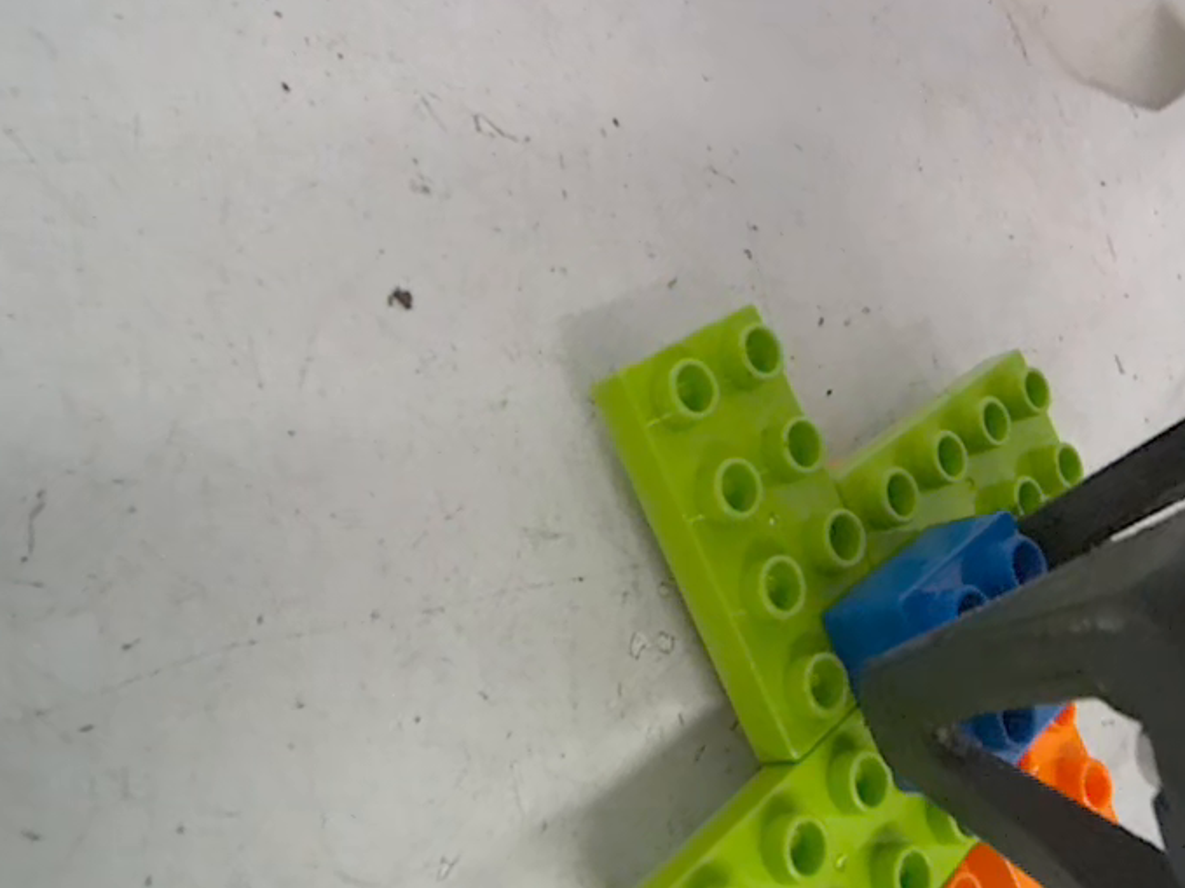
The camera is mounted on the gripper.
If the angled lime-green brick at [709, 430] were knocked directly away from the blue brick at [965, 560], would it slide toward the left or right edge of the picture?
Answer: left
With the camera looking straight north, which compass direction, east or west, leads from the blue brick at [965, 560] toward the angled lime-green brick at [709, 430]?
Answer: west
